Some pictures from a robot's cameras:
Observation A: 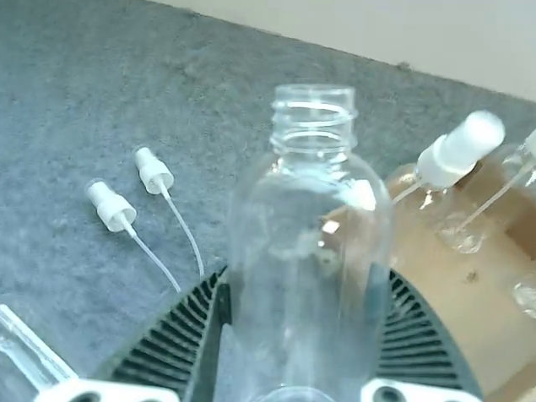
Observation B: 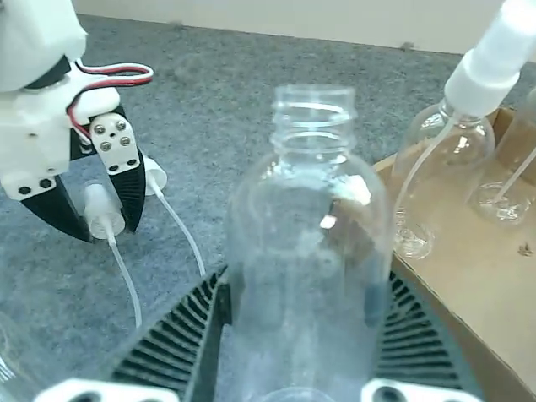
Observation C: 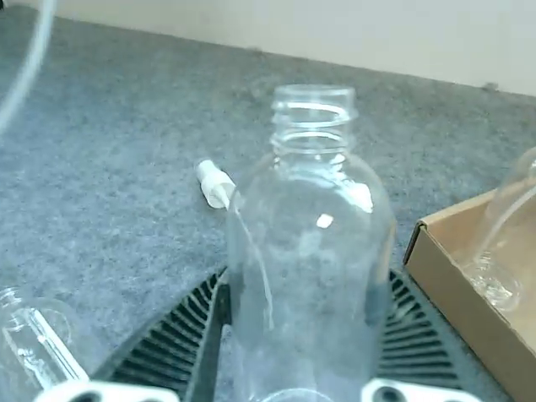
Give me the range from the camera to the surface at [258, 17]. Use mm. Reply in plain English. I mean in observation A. By my estimate, the surface at [258, 17] is 458 mm from the camera.
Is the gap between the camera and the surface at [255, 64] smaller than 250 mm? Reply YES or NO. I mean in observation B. NO
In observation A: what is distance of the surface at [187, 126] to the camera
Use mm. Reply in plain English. The distance from the camera to the surface at [187, 126] is 364 mm.
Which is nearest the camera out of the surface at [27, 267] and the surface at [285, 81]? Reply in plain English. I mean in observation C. Comparing how far the surface at [27, 267] and the surface at [285, 81] are from the camera, the nearer is the surface at [27, 267].
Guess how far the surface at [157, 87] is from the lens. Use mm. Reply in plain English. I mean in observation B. The surface at [157, 87] appears at a camera distance of 380 mm.
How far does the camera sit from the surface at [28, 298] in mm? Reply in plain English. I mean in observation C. The camera is separated from the surface at [28, 298] by 232 mm.
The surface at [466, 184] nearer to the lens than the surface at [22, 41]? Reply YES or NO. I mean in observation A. YES
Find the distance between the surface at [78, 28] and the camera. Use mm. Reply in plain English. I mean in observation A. The range from the camera to the surface at [78, 28] is 444 mm.
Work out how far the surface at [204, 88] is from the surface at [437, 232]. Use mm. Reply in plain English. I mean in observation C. From the surface at [204, 88] to the surface at [437, 232] it is 295 mm.
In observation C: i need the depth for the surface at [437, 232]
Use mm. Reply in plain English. The depth of the surface at [437, 232] is 213 mm.
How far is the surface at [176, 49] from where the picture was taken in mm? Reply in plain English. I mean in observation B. Along the camera's viewing axis, the surface at [176, 49] is 430 mm out.
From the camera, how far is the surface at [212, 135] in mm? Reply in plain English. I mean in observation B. The image puts the surface at [212, 135] at a depth of 327 mm.
